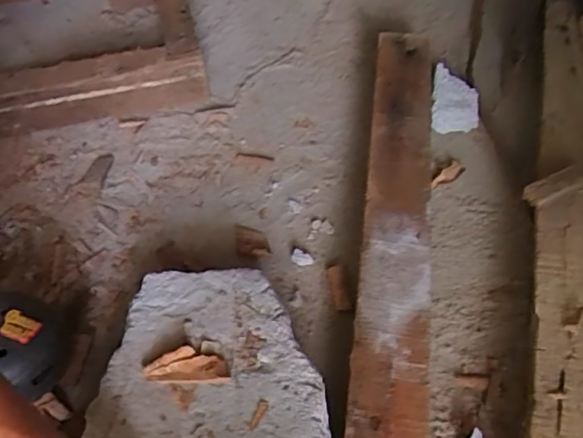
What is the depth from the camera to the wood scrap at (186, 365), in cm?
38.1
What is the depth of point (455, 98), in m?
0.597
